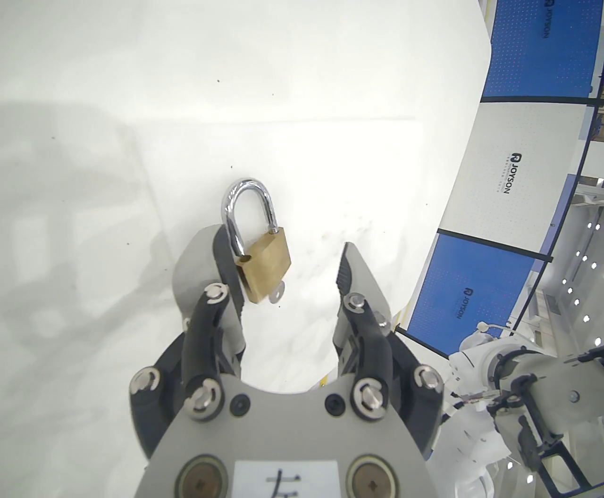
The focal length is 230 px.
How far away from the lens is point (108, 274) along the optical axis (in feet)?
0.347

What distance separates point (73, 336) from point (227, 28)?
16.8 centimetres

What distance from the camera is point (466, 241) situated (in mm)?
2406

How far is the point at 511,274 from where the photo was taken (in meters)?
2.150

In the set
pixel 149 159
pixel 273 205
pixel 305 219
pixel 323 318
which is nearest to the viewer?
pixel 149 159

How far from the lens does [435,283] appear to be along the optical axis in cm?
269.3

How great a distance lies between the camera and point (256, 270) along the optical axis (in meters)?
0.149

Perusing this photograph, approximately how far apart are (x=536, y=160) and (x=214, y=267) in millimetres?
2967

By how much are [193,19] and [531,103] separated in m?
3.037

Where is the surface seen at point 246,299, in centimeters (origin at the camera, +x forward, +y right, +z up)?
(17.2, -3.6, -3.9)

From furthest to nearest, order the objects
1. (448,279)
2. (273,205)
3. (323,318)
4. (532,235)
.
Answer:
(448,279) → (532,235) → (323,318) → (273,205)

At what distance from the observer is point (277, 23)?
4.61 inches

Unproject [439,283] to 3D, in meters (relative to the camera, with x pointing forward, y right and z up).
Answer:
(2.670, 1.750, -0.410)

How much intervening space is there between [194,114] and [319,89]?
9.3 cm

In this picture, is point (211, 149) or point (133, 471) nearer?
point (211, 149)

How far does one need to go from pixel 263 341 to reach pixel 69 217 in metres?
0.169

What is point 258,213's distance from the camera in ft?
0.503

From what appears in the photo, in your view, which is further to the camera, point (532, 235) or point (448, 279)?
point (448, 279)

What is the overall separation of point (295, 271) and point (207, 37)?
6.44 inches

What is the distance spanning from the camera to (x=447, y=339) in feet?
8.833

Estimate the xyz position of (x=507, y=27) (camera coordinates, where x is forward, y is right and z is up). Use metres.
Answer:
(1.789, 2.003, 2.083)

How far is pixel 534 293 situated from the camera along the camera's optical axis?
2.022m

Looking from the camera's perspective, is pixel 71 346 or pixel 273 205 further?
pixel 273 205
